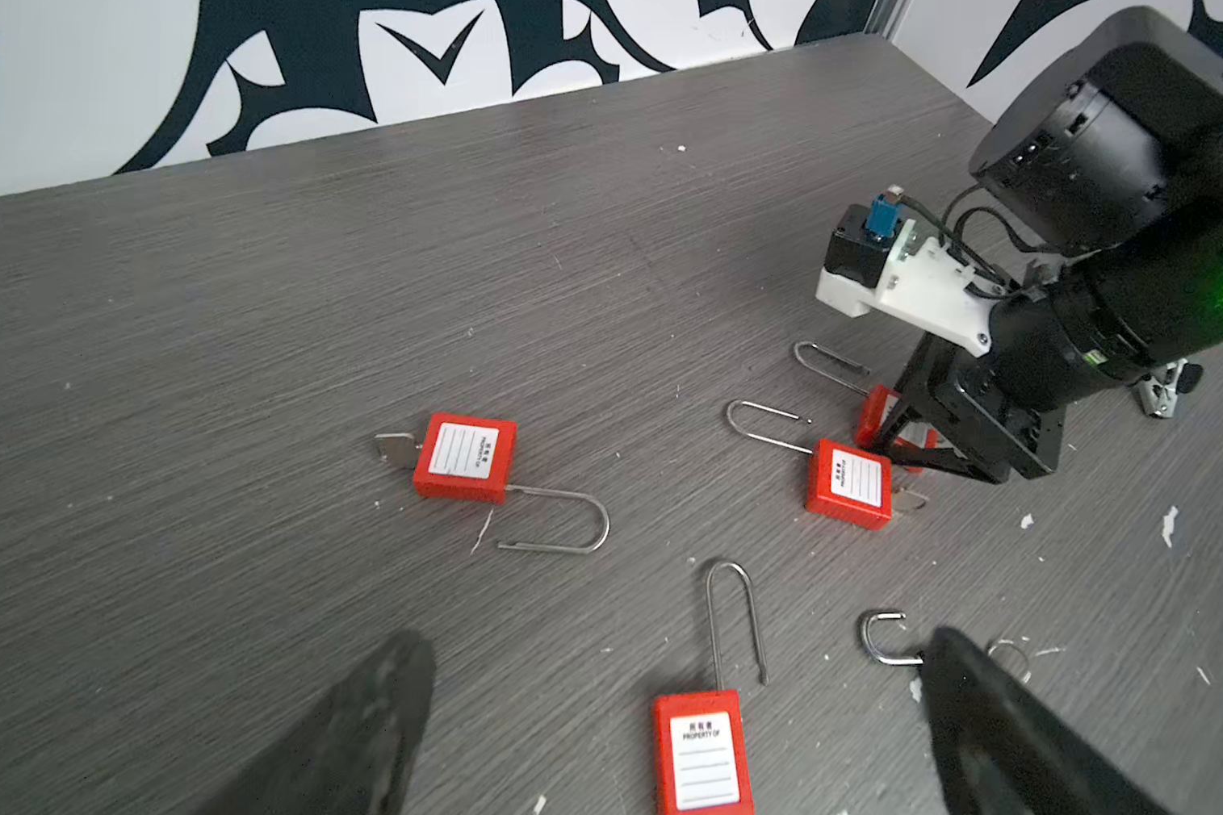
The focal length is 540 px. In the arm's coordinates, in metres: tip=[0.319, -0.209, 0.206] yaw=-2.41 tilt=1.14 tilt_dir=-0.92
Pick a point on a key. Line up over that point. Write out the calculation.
Key: at (391, 445)
Spot straight below the gripper: (595, 755)
Error right in the picture ≈ -0.121 m
Error up in the picture ≈ 0.127 m
Picture right, in the arm's axes = (cos(yaw), sin(yaw)) = (cos(-2.41), sin(-2.41)) = (-0.744, -0.668)
Picture up, in the arm's axes = (-sin(yaw), cos(yaw)) = (0.668, -0.744)
Move = error right × picture right + error up × picture up = -0.121 × (-0.744, -0.668) + 0.127 × (0.668, -0.744) = (0.175, -0.014) m
New position = tip + move = (0.319, -0.209) + (0.175, -0.014) = (0.494, -0.223) m
Distance to move = √(0.175² + (-0.014)²) = 0.176 m
Lined up to begin with (within 0.02 m)? 0.176 ≥ 0.02, so no
